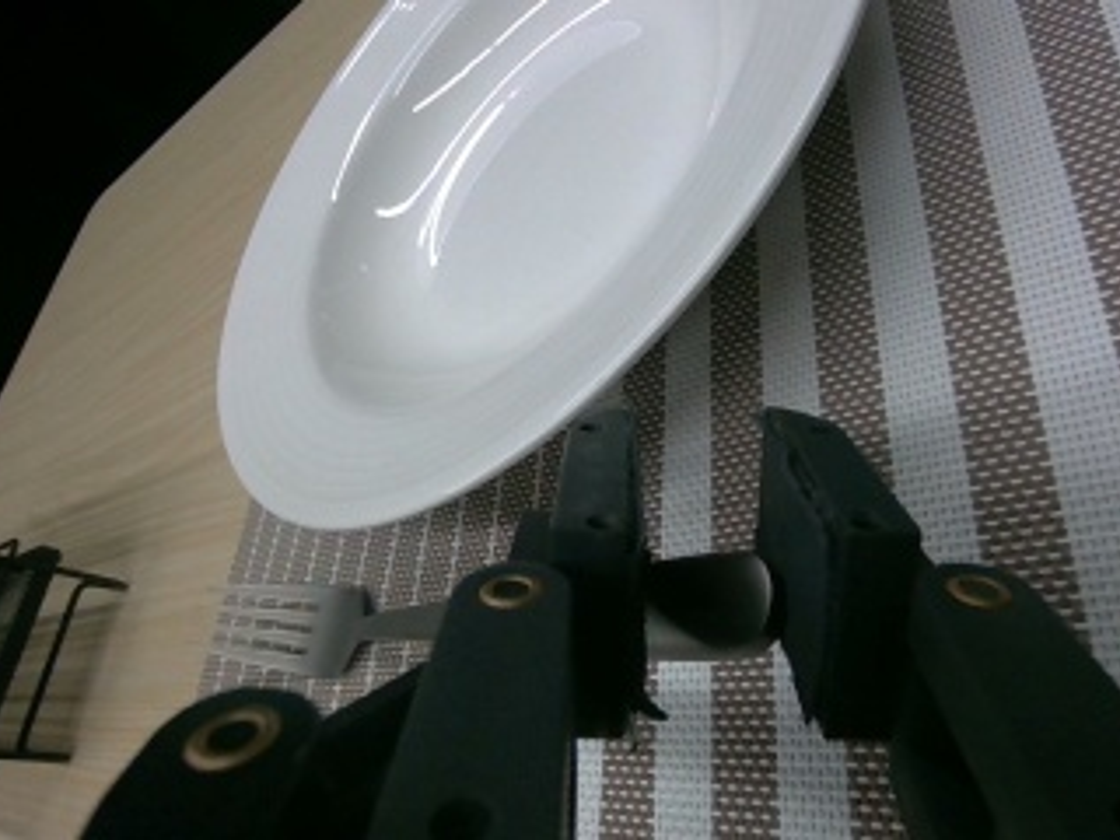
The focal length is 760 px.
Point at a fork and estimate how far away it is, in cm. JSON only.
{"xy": [302, 624], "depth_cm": 20.5}
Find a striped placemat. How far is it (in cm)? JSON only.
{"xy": [1044, 281], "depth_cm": 12.0}
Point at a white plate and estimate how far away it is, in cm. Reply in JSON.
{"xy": [537, 159], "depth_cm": 21.9}
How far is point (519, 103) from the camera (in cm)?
23.6
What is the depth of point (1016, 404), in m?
0.12
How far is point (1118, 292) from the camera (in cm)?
11.2
